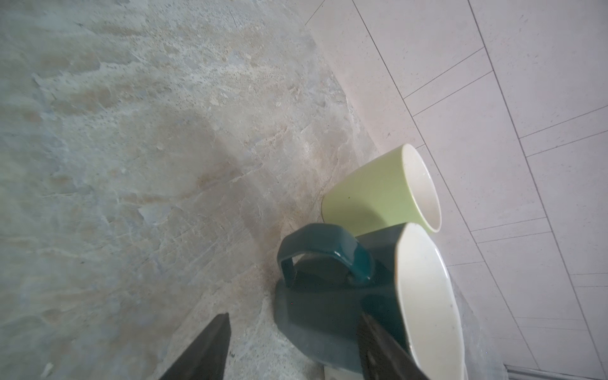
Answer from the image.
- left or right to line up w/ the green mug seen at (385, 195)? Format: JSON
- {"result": "right"}
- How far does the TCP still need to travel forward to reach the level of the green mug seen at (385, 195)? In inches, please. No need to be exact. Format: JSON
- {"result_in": 4}
